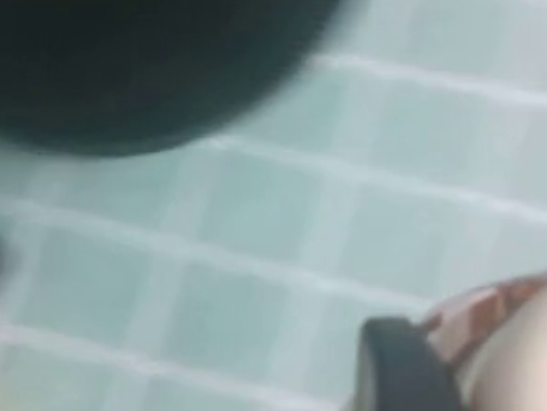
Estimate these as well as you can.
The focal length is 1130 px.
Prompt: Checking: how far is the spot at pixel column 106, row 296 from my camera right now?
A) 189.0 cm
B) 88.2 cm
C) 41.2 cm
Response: C)

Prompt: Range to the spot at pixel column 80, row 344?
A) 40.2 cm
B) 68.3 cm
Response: A)

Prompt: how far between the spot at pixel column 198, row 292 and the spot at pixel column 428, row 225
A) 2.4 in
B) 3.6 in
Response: B)

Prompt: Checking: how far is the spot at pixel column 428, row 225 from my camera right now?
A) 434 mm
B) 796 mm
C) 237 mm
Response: A)

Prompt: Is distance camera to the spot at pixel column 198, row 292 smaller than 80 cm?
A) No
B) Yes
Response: B)

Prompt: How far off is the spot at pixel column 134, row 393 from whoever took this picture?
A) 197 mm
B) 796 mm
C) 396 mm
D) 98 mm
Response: C)

